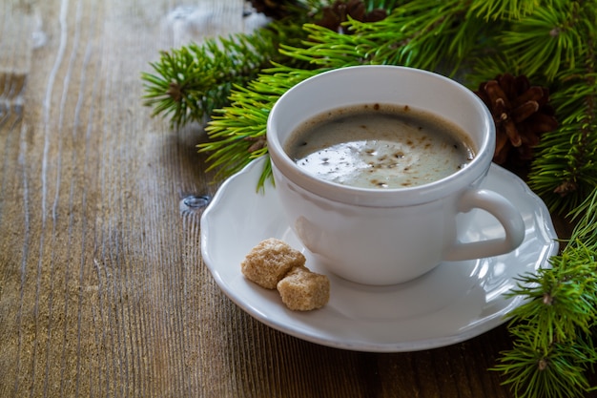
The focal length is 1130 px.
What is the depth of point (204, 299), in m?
0.49
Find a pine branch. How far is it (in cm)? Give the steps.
Location: (212, 71)
Edges: (145, 103), (299, 27)
Size in the image = sqrt((299 - 145)^2 + (103 - 27)^2) = 172 px
Actual size: about 9.1 cm
Distance from the camera = focal length * actual size / size in the image = 1130 * 9.1 / 172 = 59.8 cm
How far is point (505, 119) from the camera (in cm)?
54.1
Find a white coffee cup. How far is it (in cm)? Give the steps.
Location: (387, 213)
Edges: (275, 106), (502, 253)
Size in the image = sqrt((502 - 275)^2 + (253 - 106)^2) = 270 px
Actual size: about 10.9 cm
Distance from the camera = focal length * actual size / size in the image = 1130 * 10.9 / 270 = 45.6 cm
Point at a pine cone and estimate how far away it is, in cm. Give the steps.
Location: (517, 116)
Edges: (510, 74), (524, 163)
Size in the image = sqrt((524 - 510)^2 + (163 - 74)^2) = 90 px
Actual size: about 4.3 cm
Distance from the camera = focal length * actual size / size in the image = 1130 * 4.3 / 90 = 54.0 cm
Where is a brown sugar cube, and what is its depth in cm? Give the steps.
Location: (270, 262)
Edges: (242, 273), (298, 251)
Size in the image = sqrt((298 - 242)^2 + (273 - 251)^2) = 60 px
Actual size: about 2.5 cm
Distance from the camera = focal length * actual size / size in the image = 1130 * 2.5 / 60 = 47.1 cm
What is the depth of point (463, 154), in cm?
49.3
